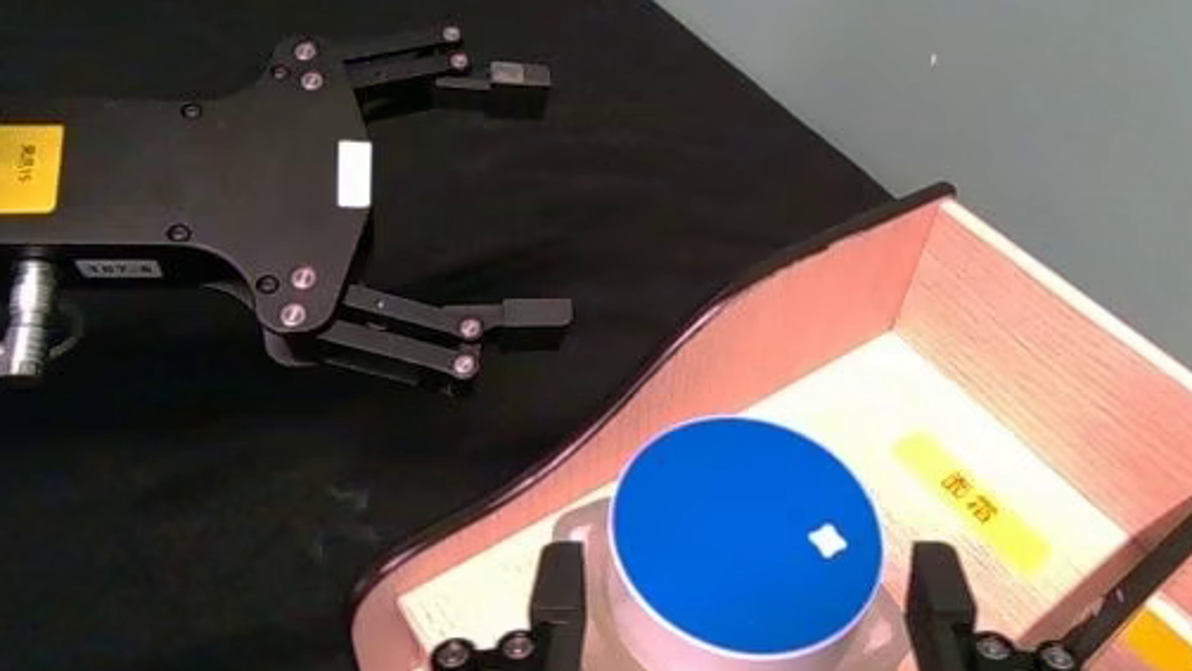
A grasp on the blue lid at (x=740, y=532) requires a jaw opening of about 0.045 meters.
The blue lid at (x=740, y=532) appears at a camera distance of 0.155 meters.
